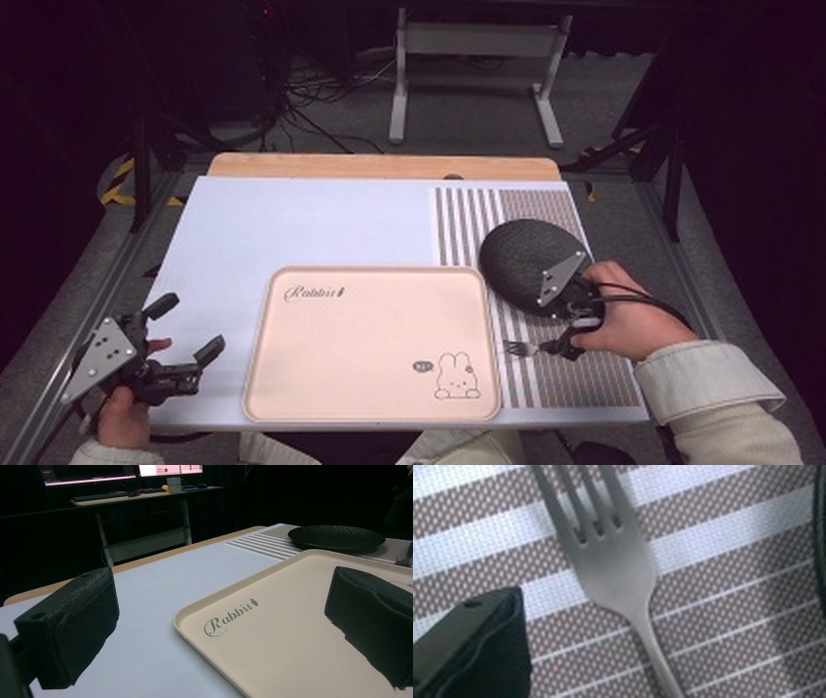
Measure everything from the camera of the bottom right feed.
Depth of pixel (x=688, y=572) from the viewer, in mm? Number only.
158
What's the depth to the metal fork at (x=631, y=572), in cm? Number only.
15.7
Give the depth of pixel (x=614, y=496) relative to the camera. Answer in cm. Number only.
15.4
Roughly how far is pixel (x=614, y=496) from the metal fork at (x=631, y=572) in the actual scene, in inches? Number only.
0.9
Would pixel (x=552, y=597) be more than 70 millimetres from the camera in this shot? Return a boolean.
true
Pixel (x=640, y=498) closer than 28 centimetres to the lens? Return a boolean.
true
